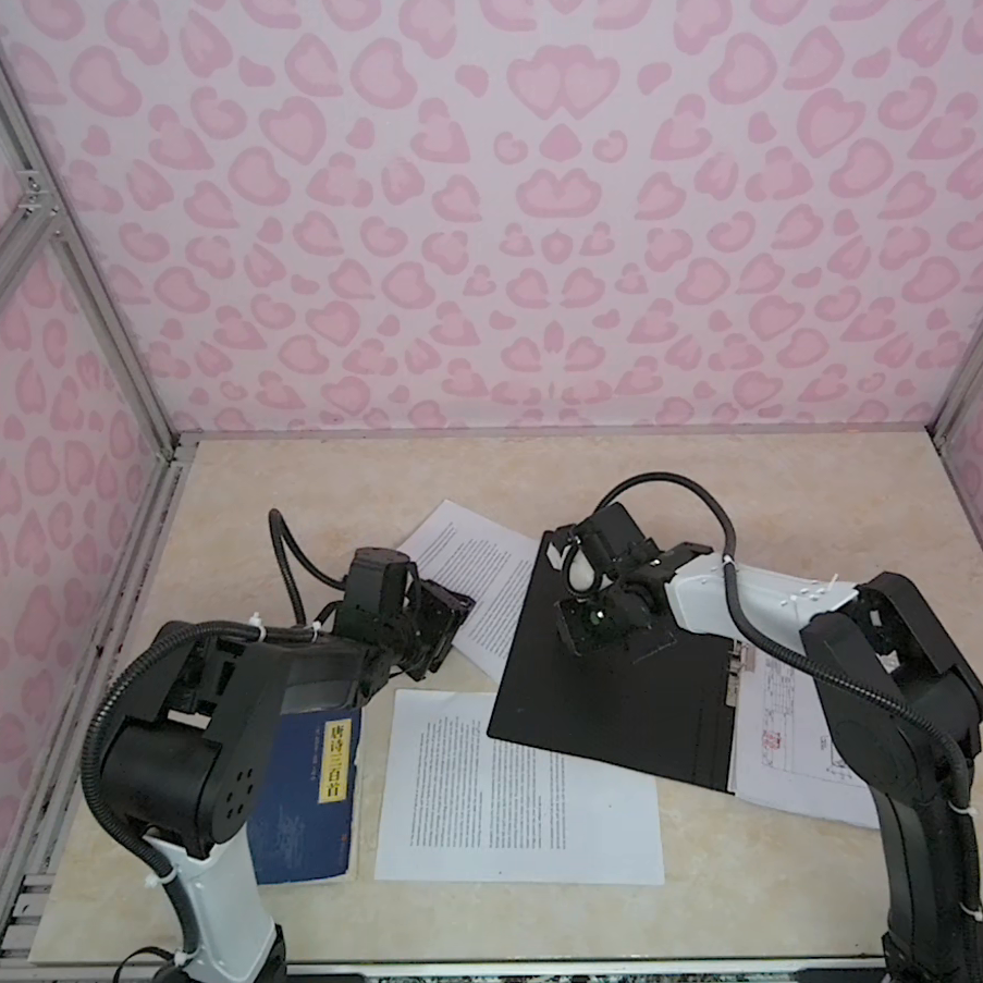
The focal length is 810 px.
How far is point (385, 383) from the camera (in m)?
1.196
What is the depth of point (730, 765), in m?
0.896
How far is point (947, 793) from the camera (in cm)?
57.4
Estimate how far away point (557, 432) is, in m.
1.250
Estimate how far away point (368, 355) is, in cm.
116.5
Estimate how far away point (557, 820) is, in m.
0.866
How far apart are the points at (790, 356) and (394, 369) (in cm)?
57.2
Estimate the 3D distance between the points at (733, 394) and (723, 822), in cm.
62.7
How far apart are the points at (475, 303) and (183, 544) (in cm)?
52.3
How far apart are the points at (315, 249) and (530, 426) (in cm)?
41.3
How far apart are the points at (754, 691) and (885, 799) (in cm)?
37.1
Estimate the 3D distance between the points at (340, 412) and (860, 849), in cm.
89.2
